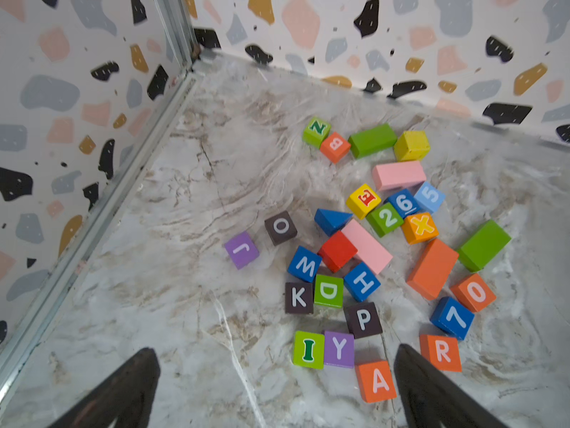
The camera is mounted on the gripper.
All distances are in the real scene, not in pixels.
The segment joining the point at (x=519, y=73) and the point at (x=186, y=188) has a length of 46 cm.
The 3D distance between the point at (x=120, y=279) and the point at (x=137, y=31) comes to 32 cm.
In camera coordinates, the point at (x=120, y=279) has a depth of 26 cm.
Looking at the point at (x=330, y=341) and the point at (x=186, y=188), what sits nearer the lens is the point at (x=330, y=341).
